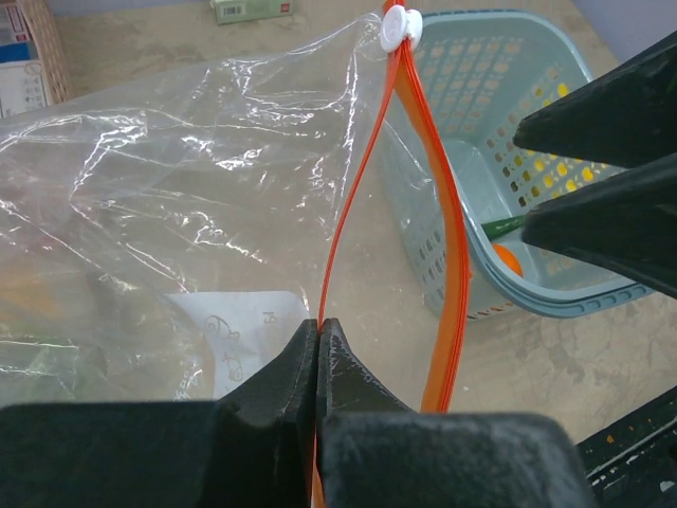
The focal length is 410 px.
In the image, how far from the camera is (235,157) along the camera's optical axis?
1.588ft

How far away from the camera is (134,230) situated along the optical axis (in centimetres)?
43.1

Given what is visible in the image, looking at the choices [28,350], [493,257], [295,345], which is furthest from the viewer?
[28,350]

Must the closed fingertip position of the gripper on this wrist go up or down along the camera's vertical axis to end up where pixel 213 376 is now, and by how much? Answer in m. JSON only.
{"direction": "down", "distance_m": 0.088}

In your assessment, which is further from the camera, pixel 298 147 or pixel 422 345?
pixel 298 147

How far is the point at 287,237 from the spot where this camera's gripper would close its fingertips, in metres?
0.318

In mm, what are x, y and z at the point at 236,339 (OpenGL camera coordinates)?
(-105, -79, -401)

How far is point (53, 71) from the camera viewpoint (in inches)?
17.04

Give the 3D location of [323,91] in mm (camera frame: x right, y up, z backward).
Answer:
(-27, 218, -538)

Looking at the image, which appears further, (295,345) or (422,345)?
(422,345)

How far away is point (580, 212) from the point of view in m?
0.120

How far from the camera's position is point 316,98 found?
1.736 ft

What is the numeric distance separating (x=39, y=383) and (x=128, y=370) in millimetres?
73

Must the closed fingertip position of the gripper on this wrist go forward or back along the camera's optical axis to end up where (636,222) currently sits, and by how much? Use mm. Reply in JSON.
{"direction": "back", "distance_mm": 32}

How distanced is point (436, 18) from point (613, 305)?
289 mm

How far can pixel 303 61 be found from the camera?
553 mm

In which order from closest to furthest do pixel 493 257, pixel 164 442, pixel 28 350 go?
pixel 164 442
pixel 493 257
pixel 28 350

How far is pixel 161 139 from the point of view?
473 millimetres

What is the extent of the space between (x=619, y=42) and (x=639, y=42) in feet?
0.113

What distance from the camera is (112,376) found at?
0.383 metres

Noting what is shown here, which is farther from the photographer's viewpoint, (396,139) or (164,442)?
(396,139)

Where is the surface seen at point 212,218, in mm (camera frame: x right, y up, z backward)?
(-145, 43, -452)

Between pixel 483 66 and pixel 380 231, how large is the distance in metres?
0.212

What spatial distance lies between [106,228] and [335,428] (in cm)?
46.6

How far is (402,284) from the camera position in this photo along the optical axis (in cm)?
46.0

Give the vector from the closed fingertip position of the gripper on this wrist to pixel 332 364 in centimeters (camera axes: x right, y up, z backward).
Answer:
(0.6, -0.1, 5.0)

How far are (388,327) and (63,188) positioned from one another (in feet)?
1.217
